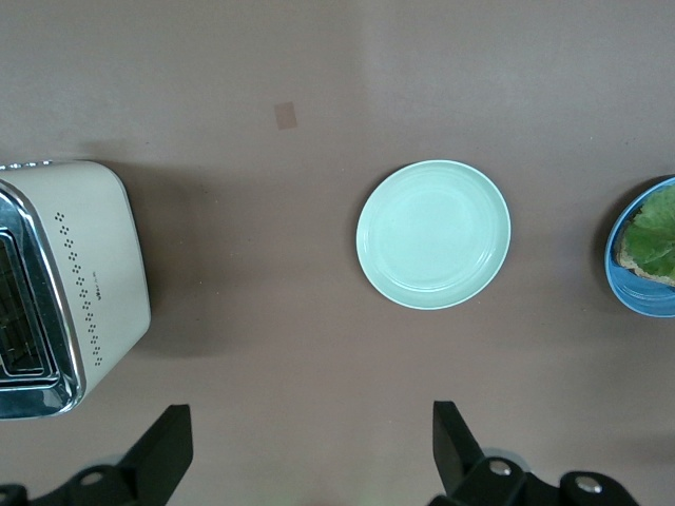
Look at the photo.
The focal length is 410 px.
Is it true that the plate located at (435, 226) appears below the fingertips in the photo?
No
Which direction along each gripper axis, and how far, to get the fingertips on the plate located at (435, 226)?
13.3 cm to the right, 7.1 cm up, 38.2 cm forward
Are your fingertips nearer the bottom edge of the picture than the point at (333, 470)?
No
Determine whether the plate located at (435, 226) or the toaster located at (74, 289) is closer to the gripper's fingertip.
The toaster
